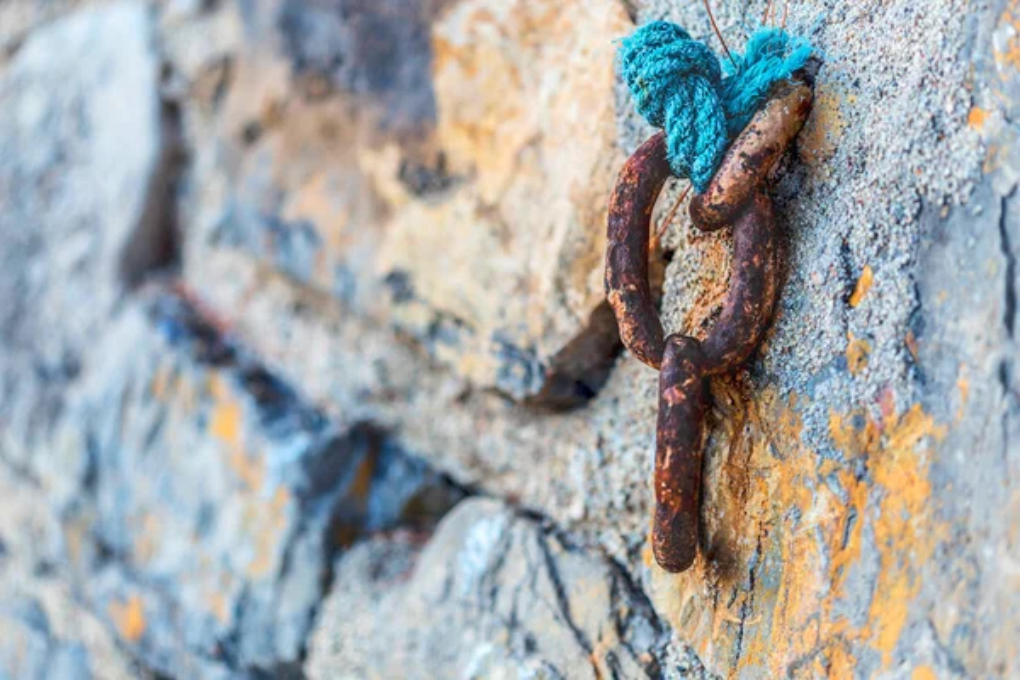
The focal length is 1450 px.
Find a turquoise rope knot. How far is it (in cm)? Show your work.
Pixel: (702, 90)
Edges: (638, 107), (806, 62)
Apparent size = √((806 − 638)² + (107 − 62)²) = 174 px
Actual size ≈ 6.8 cm
Depth = focal length × actual size ÷ apparent size = 1450 × 6.8 ÷ 174 = 56.7 cm
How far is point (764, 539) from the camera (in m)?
0.570
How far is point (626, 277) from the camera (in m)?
0.572
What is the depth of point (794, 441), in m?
0.560
